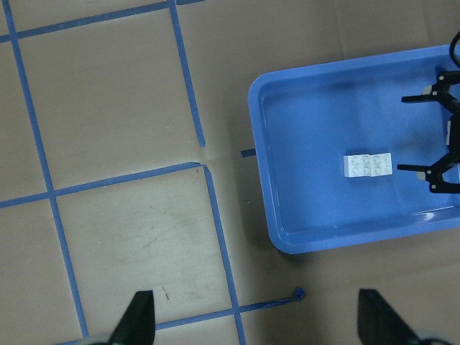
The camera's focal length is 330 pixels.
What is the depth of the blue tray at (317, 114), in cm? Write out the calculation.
True size ≈ 26.4 cm
Edge pixels: (348, 61), (376, 240)
Size in the image = √((376 − 348)² + (240 − 61)²) = 181 px
Distance from the camera = focal length × true size / size in the image = 330 × 26.4 / 181 = 48.1 cm
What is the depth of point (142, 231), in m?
0.514
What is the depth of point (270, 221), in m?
0.485
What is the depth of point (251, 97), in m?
0.471
